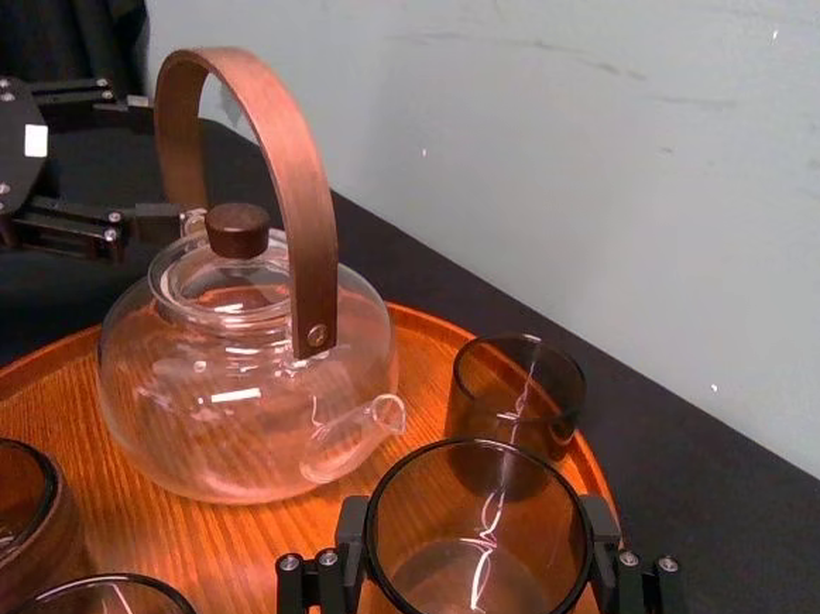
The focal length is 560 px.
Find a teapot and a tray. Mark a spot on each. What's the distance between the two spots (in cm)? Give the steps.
Teapot: pixel (249, 360), depth ~ 22.9 cm
Tray: pixel (215, 551), depth ~ 24.4 cm
Offset across the image ~ 8.7 cm
Depth offset = 24.4 - 22.9 = 1.5 cm
Total distance = sqrt(offset across the image**2 + depth offset**2) = sqrt(8.7**2 + 1.5**2) = 8.8 cm
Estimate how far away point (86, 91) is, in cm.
28.6
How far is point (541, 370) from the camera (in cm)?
29.7
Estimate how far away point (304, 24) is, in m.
0.548
